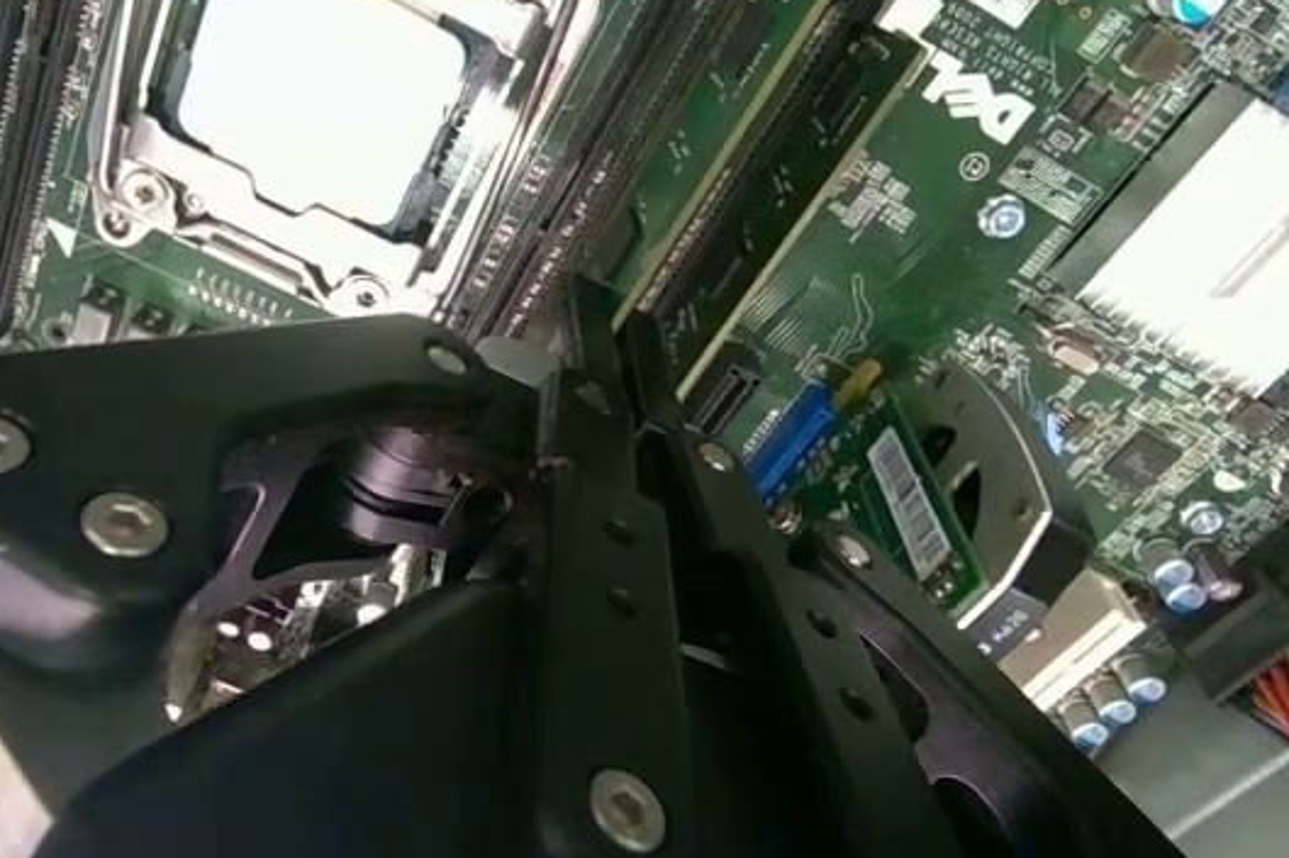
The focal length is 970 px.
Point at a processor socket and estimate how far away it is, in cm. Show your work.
Position in the image: (359, 30)
Endpoints: (125, 16), (548, 109)
Apparent size = √((548 − 125)² + (109 − 16)²) = 433 px
True size ≈ 7.6 cm
Depth = focal length × true size / apparent size = 970 × 7.6 / 433 = 17.0 cm
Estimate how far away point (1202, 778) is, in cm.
21.8
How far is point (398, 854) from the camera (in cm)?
6.1
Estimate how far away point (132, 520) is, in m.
0.071
